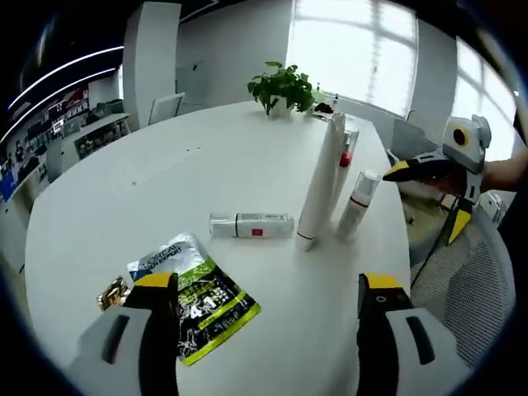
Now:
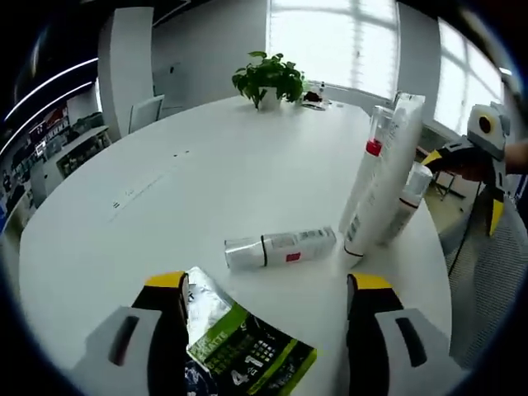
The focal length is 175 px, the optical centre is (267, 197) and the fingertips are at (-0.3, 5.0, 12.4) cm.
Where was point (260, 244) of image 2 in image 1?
[235, 219]
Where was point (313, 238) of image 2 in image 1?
[273, 219]
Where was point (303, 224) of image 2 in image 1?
[273, 210]
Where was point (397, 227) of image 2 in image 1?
[350, 222]
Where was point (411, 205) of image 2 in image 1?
[361, 204]
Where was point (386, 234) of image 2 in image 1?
[340, 228]
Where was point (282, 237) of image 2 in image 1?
[251, 216]
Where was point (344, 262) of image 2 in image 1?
[298, 243]
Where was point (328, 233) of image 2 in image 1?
[288, 219]
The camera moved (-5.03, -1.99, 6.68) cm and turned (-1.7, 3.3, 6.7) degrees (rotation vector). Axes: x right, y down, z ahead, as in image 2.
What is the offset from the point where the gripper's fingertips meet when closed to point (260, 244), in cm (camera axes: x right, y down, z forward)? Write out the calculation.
Same point in image 1: (235, 219)
Lens distortion: small
With the camera's turn undone = (235, 219) rotated by (1.7, -3.3, -6.7) degrees = (227, 218)
Shift in x = 227 - 260 = -33 px
Pixels from centre = 227 - 267 = -40 px
Depth = (focal length · move right - pixels from centre · move ahead) / shift = (175 · (-5.03) - (-40) · 6.68) / (-33) = (-880.25 - (-267.2)) / (-33) = -613.05 / (-33) = 18.6 cm
Right of the camera = (x - centre x) · depth / focal length = (260 - 267) · 18.6 / 175 = -0.7 cm
Down from the camera = (y - centre y) · depth / focal length = (244 - 197) · 18.6 / 175 = 5.0 cm
From the fingertips = (right, down, depth) - fingertips = (-0.7, 5.0, 18.6) - (-0.3, 5.0, 12.4) = (-0.4, 0.0, 6.2) cm
Between the fingers? no
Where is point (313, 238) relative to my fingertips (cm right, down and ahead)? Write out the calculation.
Same point in image 1: (273, 219)
Lens distortion: small
With the camera's turn undone = (273, 219) rotated by (1.7, -3.3, -6.7) degrees = (265, 213)
Shift in x = 265 - 313 = -48 px
Pixels from centre = 265 - 267 = -2 px
Depth = (focal length · move right - pixels from centre · move ahead) / shift = (175 · (-5.03) - (-2) · 6.68) / (-48) = (-880.25 - (-13.36)) / (-48) = -866.89 / (-48) = 18.1 cm
Right of the camera ≈ 5.0 cm
Down from the camera ≈ 4.4 cm
From the fingertips = (right, down, depth) - fingertips = (5.0, 4.4, 18.1) - (-0.3, 5.0, 12.4) = (5.3, -0.6, 5.7) cm
Between the fingers? no
